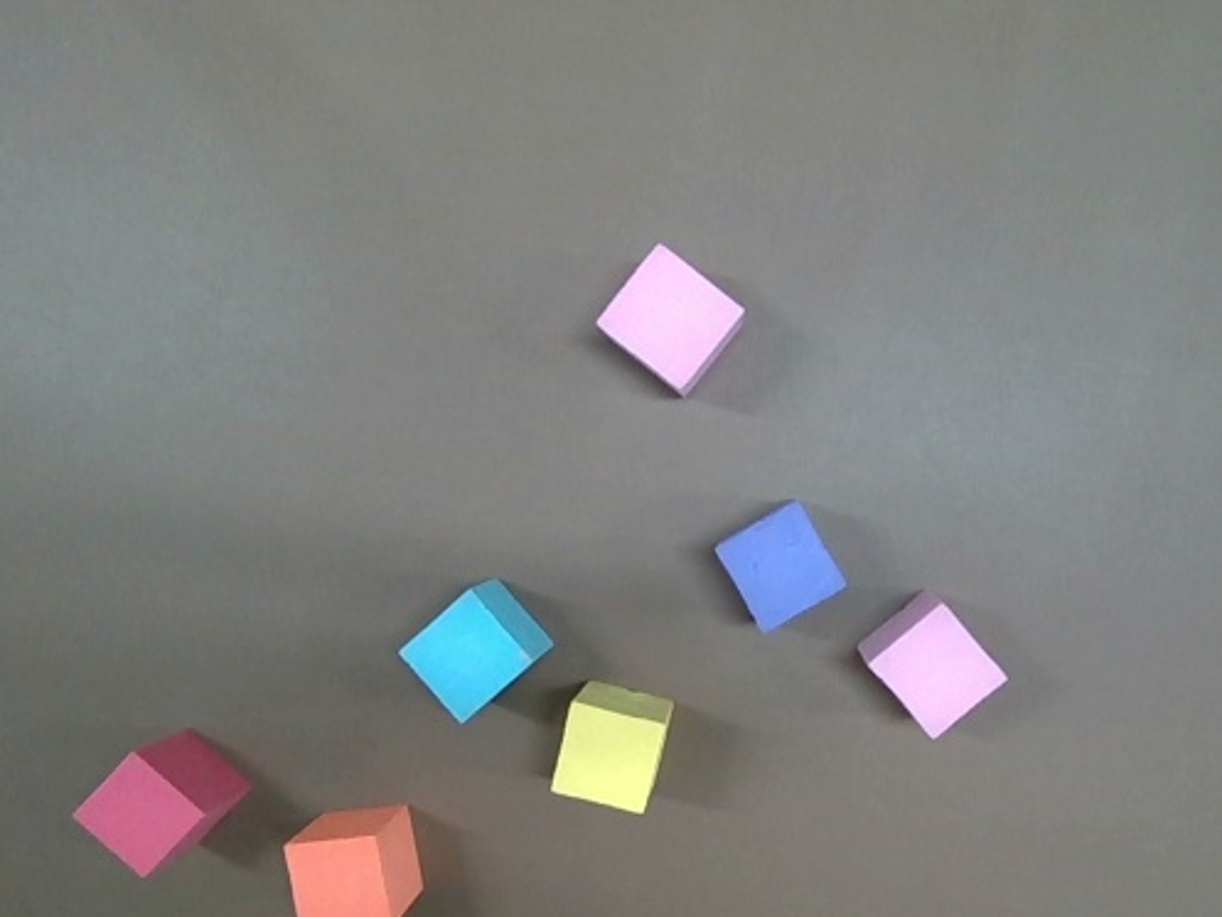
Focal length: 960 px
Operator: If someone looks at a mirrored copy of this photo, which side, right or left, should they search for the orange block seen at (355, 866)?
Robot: right
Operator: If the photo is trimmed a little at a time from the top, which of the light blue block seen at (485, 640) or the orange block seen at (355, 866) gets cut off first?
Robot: the light blue block
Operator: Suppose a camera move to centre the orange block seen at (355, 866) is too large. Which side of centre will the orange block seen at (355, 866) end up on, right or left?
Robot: right
